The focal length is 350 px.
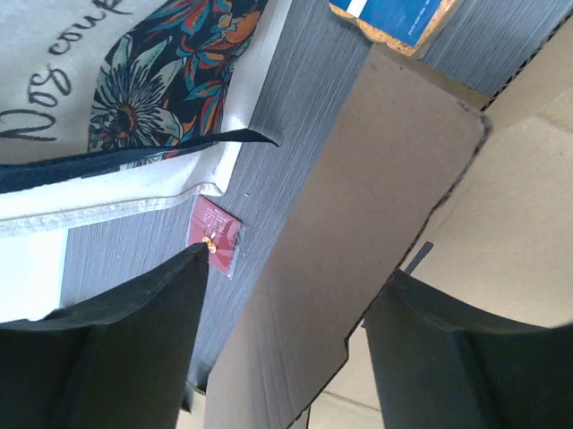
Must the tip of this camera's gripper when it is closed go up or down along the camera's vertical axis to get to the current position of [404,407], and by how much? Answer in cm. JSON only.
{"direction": "down", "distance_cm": 3.2}

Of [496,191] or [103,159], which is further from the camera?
[496,191]

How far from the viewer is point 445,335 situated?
0.220 ft

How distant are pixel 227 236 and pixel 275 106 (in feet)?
0.454

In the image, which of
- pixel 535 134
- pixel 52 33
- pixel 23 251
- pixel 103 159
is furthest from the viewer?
pixel 23 251

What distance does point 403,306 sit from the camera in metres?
0.091

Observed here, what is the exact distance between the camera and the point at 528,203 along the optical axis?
0.219m

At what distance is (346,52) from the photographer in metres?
0.247

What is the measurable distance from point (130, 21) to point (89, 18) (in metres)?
0.020

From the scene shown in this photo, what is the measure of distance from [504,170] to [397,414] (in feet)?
0.606

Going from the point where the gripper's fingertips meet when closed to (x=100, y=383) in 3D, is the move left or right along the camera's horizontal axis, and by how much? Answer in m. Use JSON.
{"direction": "left", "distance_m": 0.032}

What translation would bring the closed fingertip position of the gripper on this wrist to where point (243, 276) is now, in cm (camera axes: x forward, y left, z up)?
(21.3, 4.2, -4.7)

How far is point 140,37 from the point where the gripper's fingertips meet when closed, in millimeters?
115

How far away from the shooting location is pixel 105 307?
0.081 meters

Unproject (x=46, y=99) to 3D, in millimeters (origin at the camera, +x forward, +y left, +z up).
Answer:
(139, 97, 46)

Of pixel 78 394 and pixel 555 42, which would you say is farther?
pixel 555 42

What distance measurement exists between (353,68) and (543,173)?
0.140 meters

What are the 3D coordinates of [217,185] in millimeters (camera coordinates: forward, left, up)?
(333, 67, 27)

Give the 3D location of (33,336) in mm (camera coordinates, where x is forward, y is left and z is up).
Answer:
(48, 35, -17)

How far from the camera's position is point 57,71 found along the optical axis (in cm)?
13.3

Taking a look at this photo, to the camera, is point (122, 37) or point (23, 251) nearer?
point (122, 37)

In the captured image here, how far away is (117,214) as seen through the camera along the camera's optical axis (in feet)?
0.816

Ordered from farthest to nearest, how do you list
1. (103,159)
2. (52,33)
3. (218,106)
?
(218,106), (103,159), (52,33)

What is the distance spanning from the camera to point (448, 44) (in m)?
0.215

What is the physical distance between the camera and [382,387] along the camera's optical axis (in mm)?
109

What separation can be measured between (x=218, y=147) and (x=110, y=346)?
0.812ft

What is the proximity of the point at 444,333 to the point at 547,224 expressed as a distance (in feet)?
0.661
